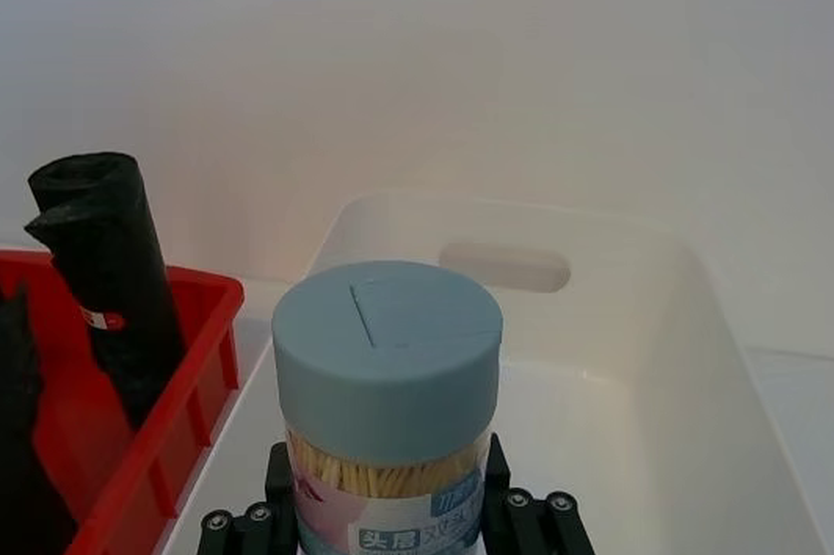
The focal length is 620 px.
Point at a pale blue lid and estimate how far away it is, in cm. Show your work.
Position in the image: (384, 345)
Endpoints: (276, 363), (497, 363)
Apparent span = 497 - 276 = 221 px
True span ≈ 4.1 cm
Distance from the camera = focal length · true span / apparent span = 620 · 4.1 / 221 = 11.5 cm
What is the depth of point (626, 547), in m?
0.30
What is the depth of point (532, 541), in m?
0.13
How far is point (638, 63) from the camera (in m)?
0.34
